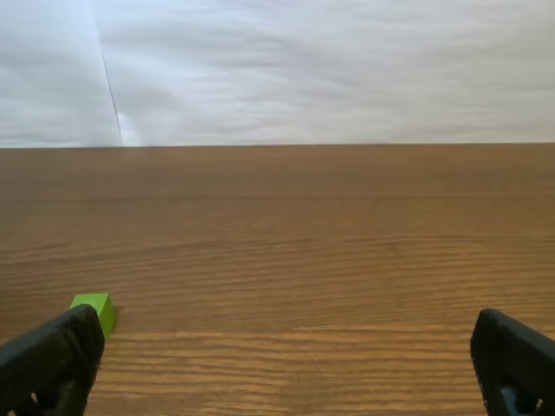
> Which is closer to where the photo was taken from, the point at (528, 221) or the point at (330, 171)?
The point at (528, 221)
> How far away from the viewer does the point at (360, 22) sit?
0.532 m
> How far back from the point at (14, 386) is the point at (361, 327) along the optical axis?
0.239 m
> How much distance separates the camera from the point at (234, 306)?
0.333 m
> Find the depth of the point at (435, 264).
0.378 m
